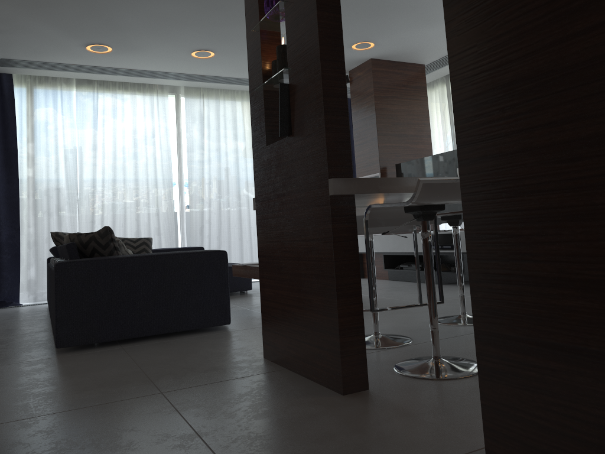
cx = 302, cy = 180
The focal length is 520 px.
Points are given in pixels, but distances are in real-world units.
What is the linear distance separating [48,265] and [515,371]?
177 inches

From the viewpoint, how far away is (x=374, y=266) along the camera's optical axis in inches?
106

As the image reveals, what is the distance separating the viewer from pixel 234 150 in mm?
6946

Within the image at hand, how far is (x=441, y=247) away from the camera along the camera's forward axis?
16.3 ft

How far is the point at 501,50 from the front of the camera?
1.19m

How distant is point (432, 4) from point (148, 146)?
149 inches

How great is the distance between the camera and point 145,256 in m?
3.12

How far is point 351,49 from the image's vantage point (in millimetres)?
5756

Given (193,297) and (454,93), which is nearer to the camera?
(454,93)

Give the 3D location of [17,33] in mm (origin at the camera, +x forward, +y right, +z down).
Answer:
(4776, -2609, -1339)

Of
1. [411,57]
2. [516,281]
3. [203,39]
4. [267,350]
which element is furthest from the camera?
[411,57]

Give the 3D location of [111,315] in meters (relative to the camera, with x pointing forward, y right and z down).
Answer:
(2.99, -1.09, 0.78)

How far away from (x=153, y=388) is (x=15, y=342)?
1.77 metres

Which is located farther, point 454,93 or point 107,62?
point 107,62

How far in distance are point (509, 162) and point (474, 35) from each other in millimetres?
324

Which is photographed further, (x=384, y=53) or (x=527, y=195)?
(x=384, y=53)

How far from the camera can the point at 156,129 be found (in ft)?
21.7

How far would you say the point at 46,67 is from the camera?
5.69 metres

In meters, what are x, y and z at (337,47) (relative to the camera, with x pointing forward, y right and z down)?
(1.98, 0.13, -0.50)

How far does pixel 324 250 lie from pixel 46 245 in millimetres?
4953

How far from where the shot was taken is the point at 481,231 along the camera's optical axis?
1.24 meters

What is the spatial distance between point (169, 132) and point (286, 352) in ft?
16.1

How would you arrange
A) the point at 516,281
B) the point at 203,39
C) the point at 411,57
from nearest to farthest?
the point at 516,281, the point at 203,39, the point at 411,57
